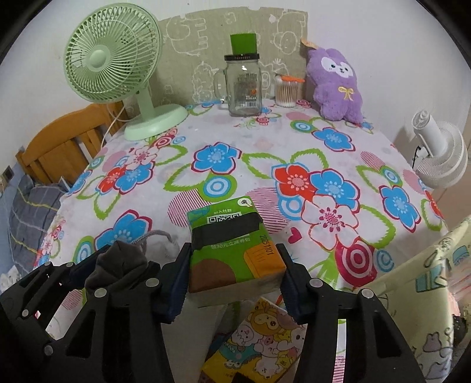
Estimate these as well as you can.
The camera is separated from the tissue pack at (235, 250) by 0.10 m.
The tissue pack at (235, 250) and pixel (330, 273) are 0.10 m apart.
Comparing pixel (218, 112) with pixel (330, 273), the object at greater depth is pixel (218, 112).
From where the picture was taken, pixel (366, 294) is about 0.06 m away.
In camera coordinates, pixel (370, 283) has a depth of 0.09 m.
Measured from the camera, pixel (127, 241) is 0.18 m away.
